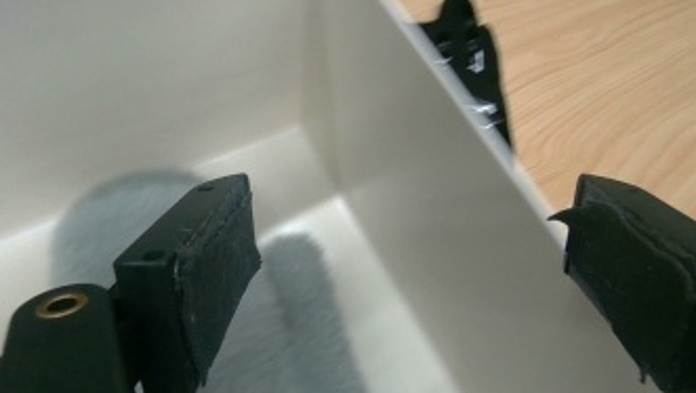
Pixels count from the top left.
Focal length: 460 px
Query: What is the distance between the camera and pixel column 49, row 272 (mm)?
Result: approximately 230 mm
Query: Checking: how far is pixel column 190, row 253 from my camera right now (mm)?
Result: approximately 74 mm
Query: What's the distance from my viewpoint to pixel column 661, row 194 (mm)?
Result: approximately 312 mm
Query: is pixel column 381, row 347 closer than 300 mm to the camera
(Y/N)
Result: Y
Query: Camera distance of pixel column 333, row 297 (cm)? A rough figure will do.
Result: approximately 24 cm
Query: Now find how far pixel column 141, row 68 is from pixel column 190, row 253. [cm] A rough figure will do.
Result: approximately 16 cm
